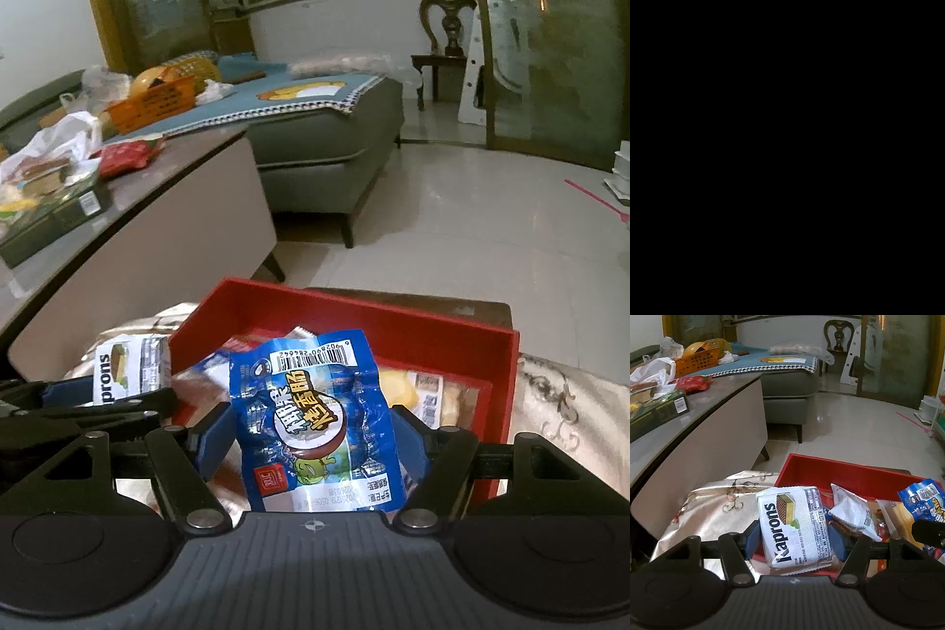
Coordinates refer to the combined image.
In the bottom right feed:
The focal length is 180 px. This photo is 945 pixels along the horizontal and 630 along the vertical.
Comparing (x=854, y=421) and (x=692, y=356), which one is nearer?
(x=692, y=356)

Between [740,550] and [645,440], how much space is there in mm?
330

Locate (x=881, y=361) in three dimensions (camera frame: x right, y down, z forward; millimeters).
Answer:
(870, -1068, 1303)

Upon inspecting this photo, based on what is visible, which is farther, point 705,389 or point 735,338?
point 735,338

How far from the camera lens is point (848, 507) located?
0.663ft

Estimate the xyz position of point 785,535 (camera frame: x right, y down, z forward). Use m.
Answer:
(-0.002, 0.049, 0.134)

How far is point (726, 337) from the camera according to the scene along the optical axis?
2124mm

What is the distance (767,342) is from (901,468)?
2.836 meters

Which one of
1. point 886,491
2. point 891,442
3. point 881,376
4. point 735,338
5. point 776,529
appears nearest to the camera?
point 776,529

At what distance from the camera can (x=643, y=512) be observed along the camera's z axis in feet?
0.686

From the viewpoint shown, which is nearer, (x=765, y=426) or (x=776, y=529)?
(x=776, y=529)

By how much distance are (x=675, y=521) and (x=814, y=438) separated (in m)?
0.838

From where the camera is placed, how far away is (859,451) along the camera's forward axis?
875mm

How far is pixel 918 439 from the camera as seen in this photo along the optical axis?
38.38 inches

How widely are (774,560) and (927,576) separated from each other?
108 mm

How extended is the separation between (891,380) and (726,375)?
4.923 ft

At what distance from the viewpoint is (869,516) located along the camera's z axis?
202mm

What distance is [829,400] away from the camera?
142.4 centimetres

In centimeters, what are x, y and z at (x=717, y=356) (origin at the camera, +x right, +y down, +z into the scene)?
(-40.8, -67.9, 83.2)

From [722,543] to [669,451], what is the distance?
9.86 inches

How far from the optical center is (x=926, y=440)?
3.169 ft

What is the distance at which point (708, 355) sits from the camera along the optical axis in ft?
2.550

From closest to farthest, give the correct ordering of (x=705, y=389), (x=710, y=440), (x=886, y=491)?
(x=886, y=491)
(x=710, y=440)
(x=705, y=389)
